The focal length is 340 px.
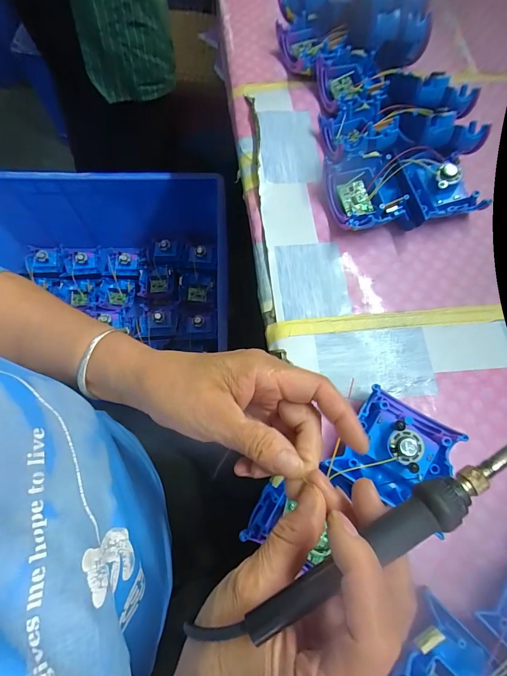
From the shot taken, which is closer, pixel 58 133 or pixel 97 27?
pixel 97 27

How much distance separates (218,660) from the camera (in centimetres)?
16.0

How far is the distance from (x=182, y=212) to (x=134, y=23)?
300 mm

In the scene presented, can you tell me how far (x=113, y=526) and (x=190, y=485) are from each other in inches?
6.99

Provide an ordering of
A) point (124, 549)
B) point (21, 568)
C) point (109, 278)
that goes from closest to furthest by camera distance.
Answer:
1. point (21, 568)
2. point (124, 549)
3. point (109, 278)

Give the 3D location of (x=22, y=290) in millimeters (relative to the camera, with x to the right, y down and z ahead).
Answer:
(-203, -41, 298)

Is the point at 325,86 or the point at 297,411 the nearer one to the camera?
the point at 297,411

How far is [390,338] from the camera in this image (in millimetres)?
334

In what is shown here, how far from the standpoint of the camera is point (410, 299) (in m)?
0.350

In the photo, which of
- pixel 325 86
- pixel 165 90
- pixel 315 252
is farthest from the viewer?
pixel 165 90

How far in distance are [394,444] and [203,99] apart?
0.945 metres

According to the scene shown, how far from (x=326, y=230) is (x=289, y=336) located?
0.131 meters

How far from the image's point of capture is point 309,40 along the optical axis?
1.443 ft

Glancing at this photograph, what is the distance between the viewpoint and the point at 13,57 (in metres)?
1.206

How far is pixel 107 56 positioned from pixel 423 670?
2.574 feet

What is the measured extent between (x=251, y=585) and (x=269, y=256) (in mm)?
285

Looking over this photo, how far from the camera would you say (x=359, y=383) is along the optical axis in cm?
31.8

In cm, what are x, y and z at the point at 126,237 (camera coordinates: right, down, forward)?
(-29.6, -23.4, 79.4)

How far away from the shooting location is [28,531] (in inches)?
7.11

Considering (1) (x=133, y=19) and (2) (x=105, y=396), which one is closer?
(2) (x=105, y=396)

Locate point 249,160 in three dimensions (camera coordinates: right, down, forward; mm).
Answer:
(-5, -211, 403)

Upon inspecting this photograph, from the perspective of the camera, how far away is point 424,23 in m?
0.395

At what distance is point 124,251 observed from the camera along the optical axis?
0.847 m
